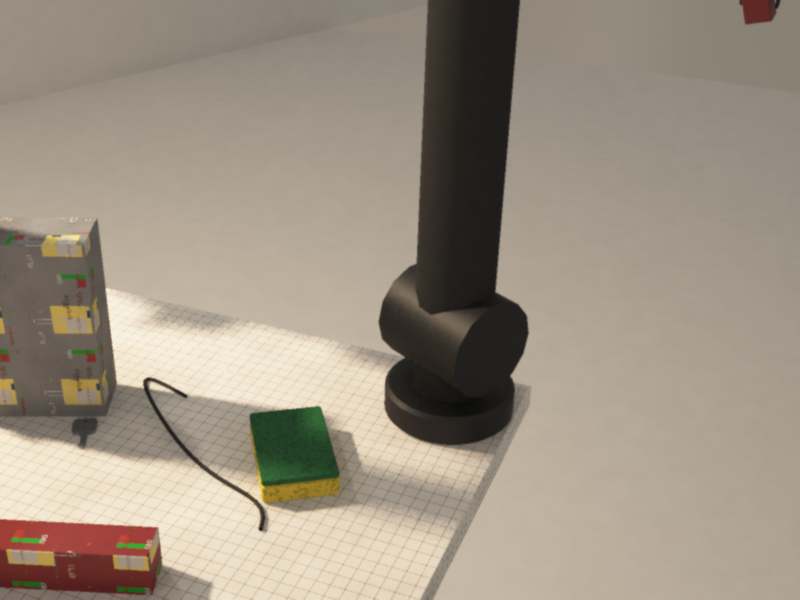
- the spot at pixel (x=541, y=421) range from camera (centimetres): 271.2
- proximity winner the spot at pixel (x=414, y=67) vs the spot at pixel (x=416, y=361): spot at pixel (x=416, y=361)
- distance the sponge near (x=293, y=454) to the key near (x=84, y=429) (centimetres): 23.0
- the spot at pixel (x=43, y=314) ↔ the spot at pixel (x=87, y=321) distance (centimetres): 4.3
- distance camera to the key near (x=84, y=429) (centimetres): 113.0
- camera-to-sponge near (x=293, y=454) distance (centimetres): 106.6
- closest to lens, the spot at pixel (x=76, y=365) or the spot at pixel (x=504, y=280): spot at pixel (x=76, y=365)
- camera-to-spot at pixel (x=43, y=314) distance (centimetres): 109.2
